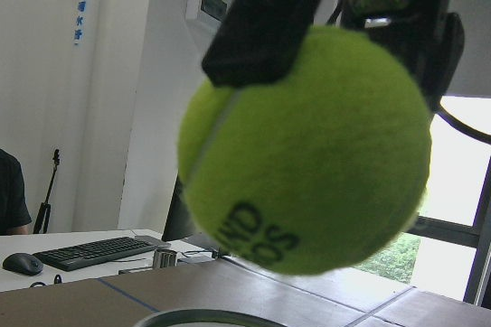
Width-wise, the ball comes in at 3 inches.
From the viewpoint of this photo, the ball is 5 inches away.
